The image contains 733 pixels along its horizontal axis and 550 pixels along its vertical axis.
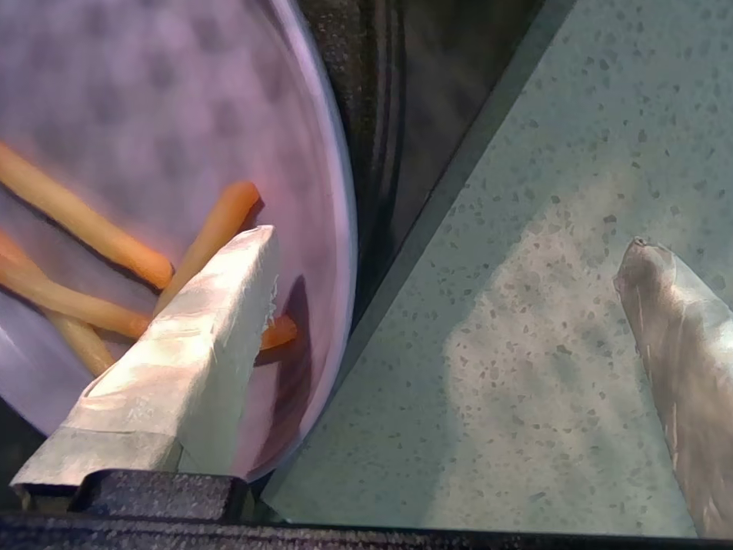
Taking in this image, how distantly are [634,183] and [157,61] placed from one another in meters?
0.151

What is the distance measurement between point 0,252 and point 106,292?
0.044 metres

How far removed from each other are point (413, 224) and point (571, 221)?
6.5cm

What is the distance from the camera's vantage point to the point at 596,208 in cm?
16.1

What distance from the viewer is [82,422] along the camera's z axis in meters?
0.075

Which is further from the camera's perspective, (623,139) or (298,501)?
(298,501)

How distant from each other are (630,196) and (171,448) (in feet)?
0.492

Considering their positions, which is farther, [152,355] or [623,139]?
[623,139]

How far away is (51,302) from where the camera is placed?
0.190m

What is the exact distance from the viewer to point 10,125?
0.179m

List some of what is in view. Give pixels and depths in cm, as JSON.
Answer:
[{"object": "speckled table", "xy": [638, 114], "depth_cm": 14.8}]

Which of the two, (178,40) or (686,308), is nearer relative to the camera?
(686,308)

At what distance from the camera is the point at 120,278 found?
0.604 ft

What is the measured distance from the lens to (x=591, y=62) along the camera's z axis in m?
0.150

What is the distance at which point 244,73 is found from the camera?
0.136 m

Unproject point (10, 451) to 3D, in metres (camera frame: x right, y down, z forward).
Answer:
(-0.183, 0.091, 0.267)

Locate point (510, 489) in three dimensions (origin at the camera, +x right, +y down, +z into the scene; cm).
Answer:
(6.2, 9.2, 20.8)

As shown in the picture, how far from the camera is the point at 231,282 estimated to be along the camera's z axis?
10.5cm
